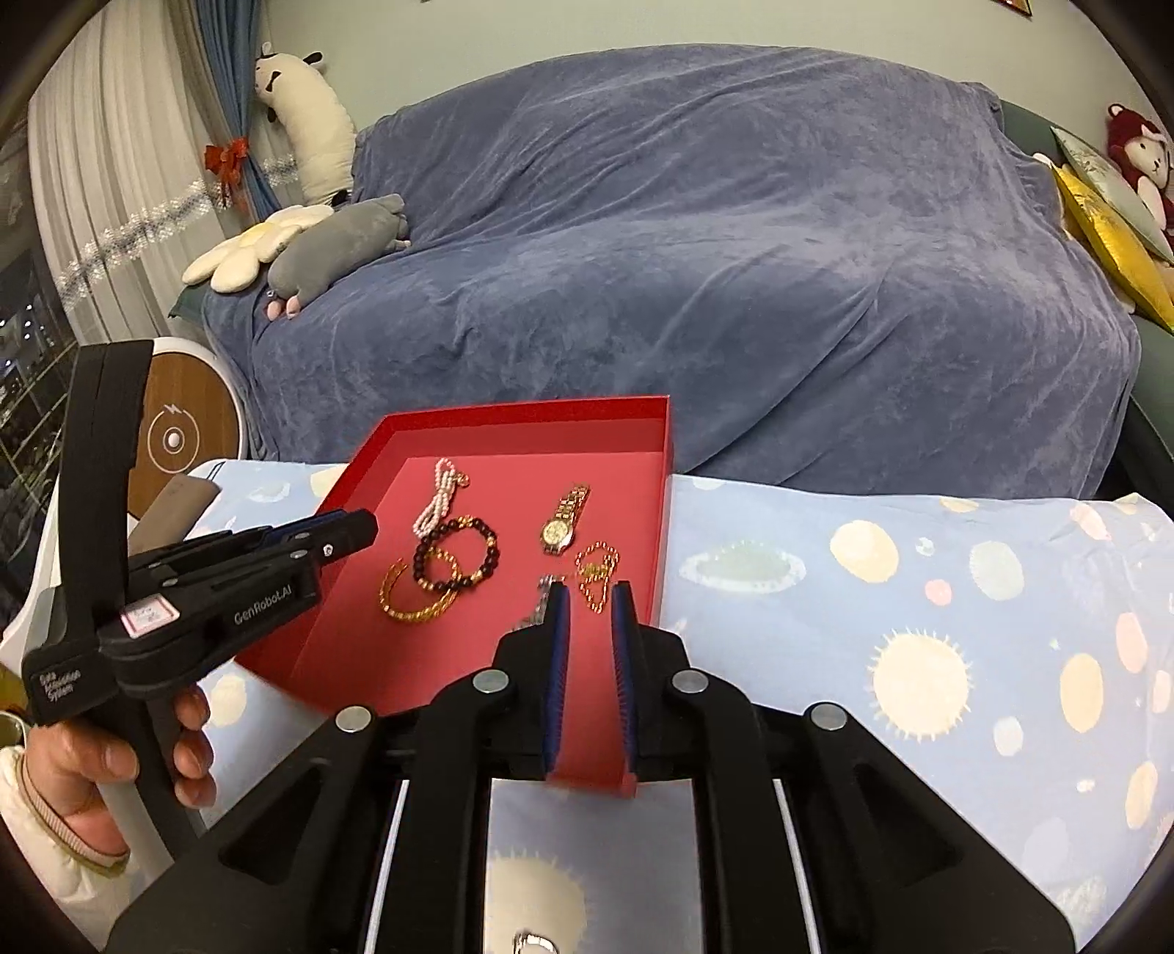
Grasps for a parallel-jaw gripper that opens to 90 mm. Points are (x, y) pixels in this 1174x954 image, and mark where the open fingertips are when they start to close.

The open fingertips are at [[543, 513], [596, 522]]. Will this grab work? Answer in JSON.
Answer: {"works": true}

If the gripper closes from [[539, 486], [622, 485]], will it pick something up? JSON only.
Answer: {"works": false, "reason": "slips"}

